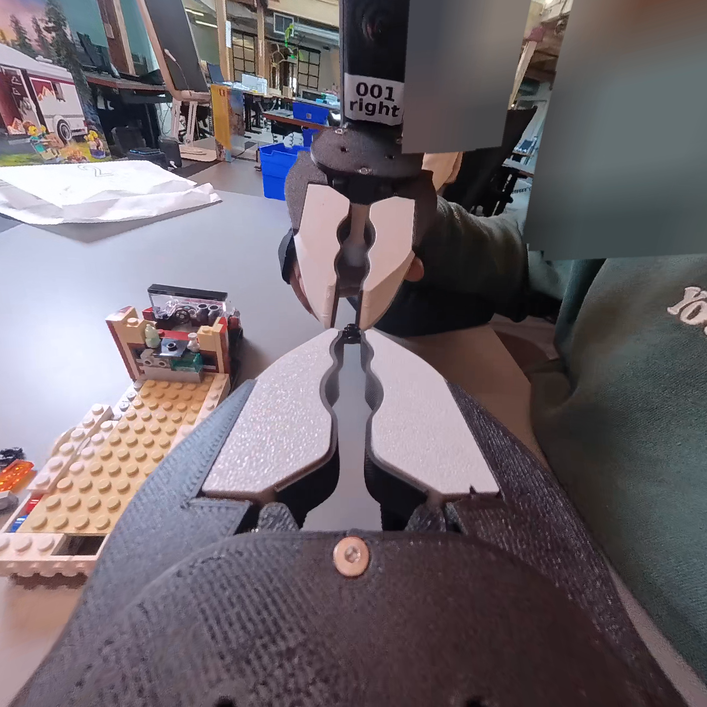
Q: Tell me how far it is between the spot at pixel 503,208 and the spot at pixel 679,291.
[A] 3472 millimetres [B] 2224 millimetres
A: A
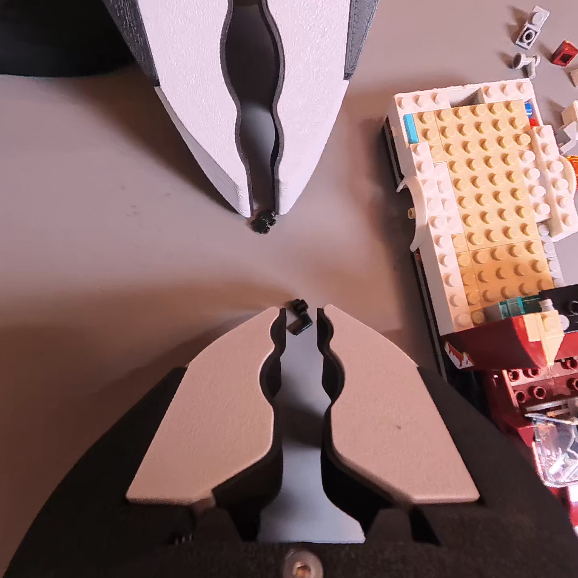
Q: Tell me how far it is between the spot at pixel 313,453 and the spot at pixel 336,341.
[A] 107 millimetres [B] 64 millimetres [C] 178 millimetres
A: B
